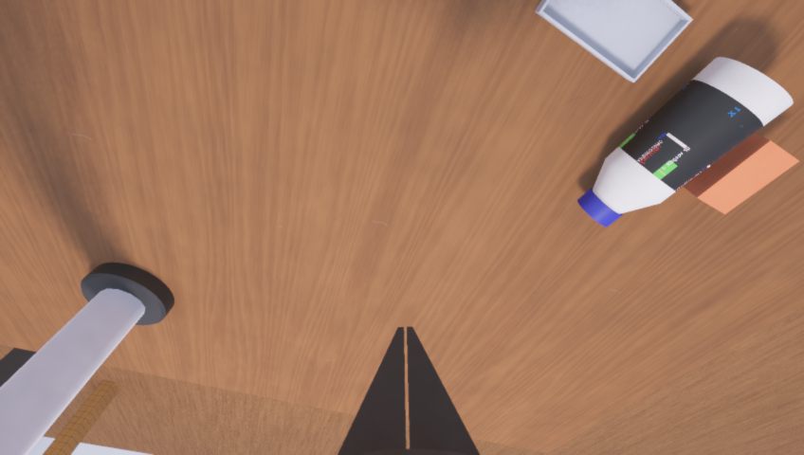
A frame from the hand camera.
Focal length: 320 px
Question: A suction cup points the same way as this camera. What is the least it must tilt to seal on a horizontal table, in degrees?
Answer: 37 deg.

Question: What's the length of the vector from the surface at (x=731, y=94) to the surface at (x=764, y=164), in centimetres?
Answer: 7.0 centimetres.

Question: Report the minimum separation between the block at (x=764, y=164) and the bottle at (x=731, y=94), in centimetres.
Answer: 1.3 centimetres.

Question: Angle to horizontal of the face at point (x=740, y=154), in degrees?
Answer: 90 deg.

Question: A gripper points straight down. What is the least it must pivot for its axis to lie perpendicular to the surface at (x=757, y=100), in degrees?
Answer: 18 deg.

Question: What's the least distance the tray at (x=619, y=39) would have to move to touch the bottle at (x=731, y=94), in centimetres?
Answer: 2.6 centimetres.

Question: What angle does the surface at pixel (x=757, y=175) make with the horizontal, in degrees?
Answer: 0 deg.

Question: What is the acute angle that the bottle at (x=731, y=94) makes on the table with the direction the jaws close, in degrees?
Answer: 58 deg.

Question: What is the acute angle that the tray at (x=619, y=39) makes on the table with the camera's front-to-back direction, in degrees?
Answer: 66 deg.

